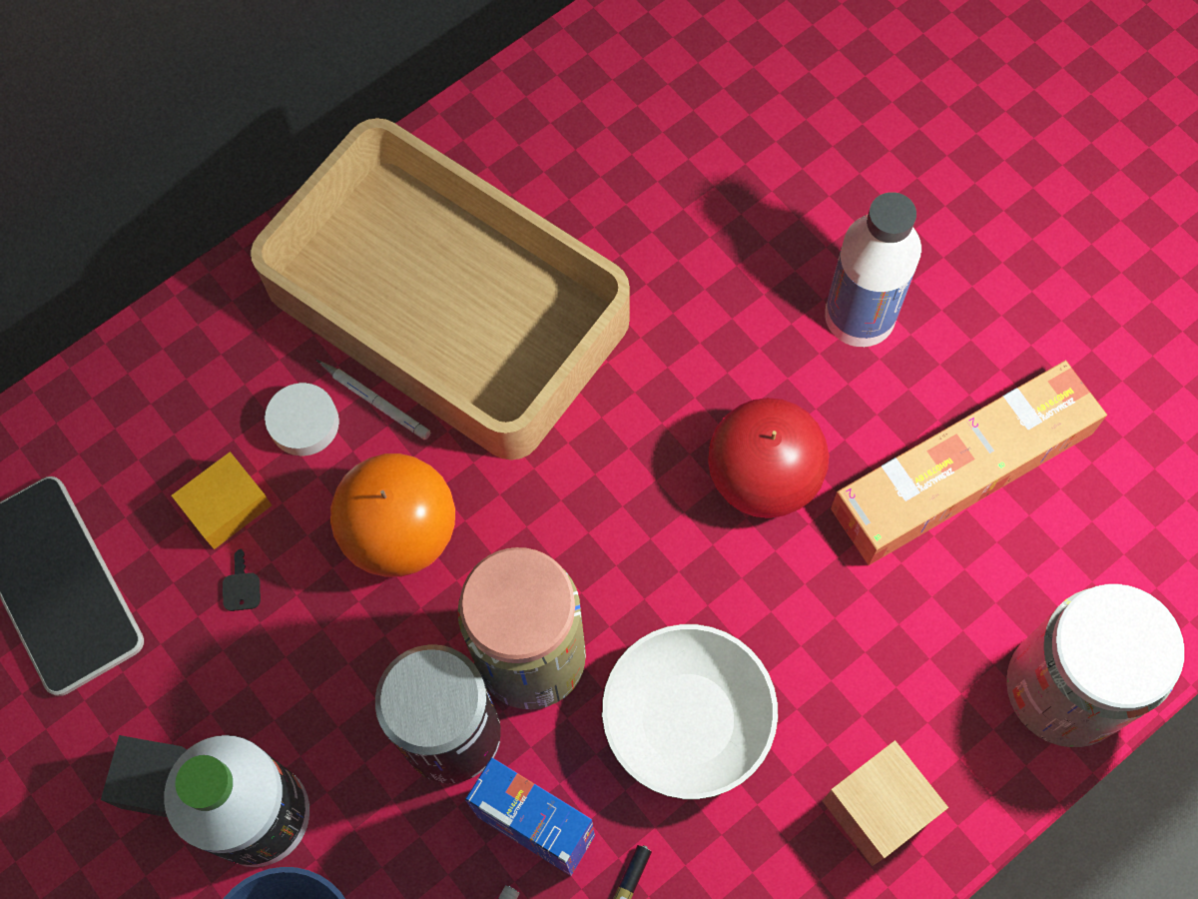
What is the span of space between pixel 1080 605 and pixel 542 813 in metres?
0.345

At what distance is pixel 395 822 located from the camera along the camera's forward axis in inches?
40.06

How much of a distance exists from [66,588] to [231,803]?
252 millimetres

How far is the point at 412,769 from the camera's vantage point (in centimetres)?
102.9

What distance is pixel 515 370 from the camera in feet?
3.690

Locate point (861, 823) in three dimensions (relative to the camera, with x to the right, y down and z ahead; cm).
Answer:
(16.2, 23.1, 96.1)

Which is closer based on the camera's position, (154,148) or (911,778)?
(911,778)

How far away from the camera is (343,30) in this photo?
1207 mm

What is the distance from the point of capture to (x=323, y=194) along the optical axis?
1142 mm

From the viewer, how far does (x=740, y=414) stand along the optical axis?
1.043 m

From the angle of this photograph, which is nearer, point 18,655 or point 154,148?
point 18,655

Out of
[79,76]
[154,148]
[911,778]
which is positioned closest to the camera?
[911,778]

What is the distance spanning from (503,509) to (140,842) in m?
0.325

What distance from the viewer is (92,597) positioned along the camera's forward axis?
106.6cm

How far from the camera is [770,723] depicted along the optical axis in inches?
39.54

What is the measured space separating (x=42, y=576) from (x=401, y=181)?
38.8 centimetres

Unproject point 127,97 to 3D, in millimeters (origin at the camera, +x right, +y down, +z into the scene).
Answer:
(-333, -249, 1101)
